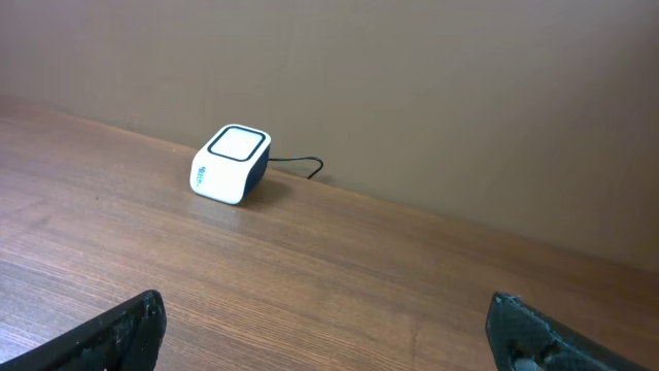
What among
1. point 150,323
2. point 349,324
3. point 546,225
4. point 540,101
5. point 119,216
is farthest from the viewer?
point 546,225

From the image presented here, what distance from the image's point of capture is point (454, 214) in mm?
633

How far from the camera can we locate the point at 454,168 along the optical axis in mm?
600

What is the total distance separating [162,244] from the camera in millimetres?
396

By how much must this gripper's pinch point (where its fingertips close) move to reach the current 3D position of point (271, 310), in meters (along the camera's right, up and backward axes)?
(-0.056, -0.094, -0.245)

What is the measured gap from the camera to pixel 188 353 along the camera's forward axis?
278 millimetres

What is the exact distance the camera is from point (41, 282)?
31.2cm

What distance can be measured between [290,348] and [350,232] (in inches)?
9.01

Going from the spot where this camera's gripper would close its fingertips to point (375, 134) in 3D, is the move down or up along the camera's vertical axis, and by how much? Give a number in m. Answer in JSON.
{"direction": "up", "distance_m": 0.125}

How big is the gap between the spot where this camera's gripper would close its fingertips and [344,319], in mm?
276

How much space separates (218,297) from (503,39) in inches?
21.22

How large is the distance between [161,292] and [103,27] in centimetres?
57.5

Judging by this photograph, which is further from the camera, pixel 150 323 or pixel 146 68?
pixel 146 68

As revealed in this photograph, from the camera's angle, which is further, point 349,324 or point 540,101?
point 540,101

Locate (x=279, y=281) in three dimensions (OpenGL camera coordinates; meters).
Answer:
(-0.053, -0.111, -0.380)

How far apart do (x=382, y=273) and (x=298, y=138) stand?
31.6 centimetres

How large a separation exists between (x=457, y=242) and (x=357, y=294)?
24.2cm

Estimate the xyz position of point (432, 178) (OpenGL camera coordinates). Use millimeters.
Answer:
(197, 10, -616)

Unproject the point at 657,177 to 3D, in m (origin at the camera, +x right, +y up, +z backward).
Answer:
(0.536, 0.011, -0.537)

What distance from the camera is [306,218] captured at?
1.703ft

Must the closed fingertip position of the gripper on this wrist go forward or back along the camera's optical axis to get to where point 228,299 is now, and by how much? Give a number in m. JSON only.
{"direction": "forward", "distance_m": 0.246}

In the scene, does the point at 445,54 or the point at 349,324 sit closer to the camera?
the point at 349,324

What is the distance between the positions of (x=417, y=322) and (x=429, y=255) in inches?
5.75

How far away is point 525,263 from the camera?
0.530 meters

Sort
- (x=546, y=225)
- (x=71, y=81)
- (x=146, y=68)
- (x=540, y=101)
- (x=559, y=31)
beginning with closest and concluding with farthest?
(x=559, y=31) < (x=540, y=101) < (x=546, y=225) < (x=146, y=68) < (x=71, y=81)

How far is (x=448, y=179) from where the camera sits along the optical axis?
2.003 ft

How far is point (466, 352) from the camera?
1.115ft
